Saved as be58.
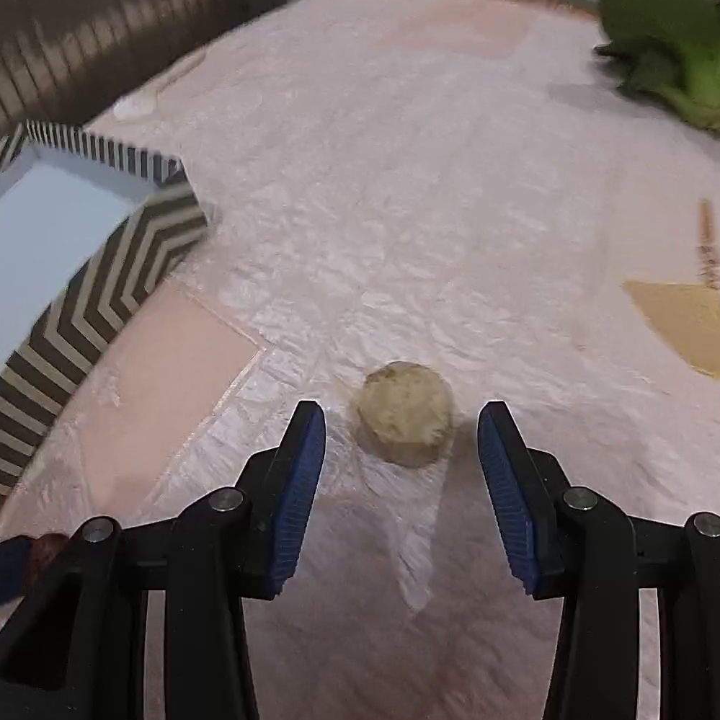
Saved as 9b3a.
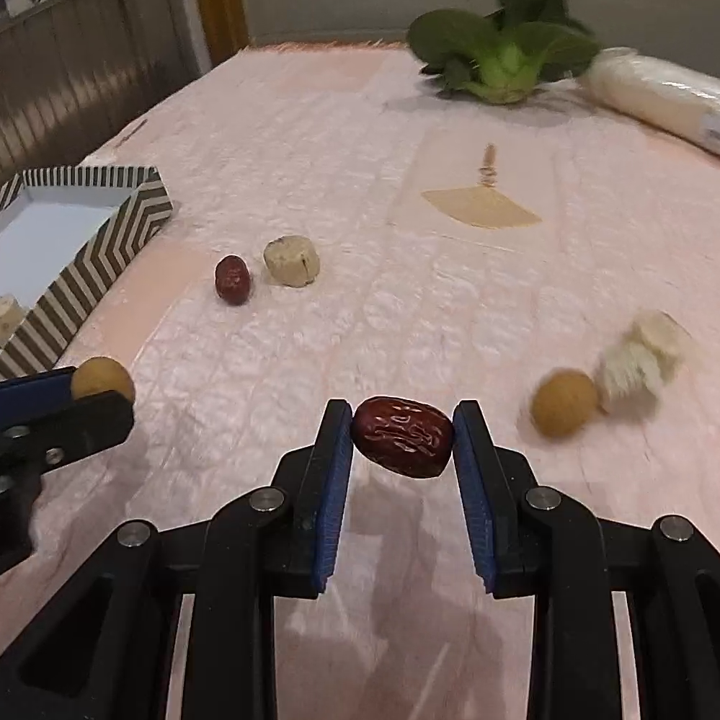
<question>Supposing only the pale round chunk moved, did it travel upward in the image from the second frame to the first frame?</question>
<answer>No.</answer>
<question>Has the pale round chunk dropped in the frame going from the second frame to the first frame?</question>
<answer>Yes.</answer>
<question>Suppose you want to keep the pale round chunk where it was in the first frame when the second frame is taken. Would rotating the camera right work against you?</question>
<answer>Yes.</answer>
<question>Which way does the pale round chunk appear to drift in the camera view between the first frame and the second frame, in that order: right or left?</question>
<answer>Left.</answer>
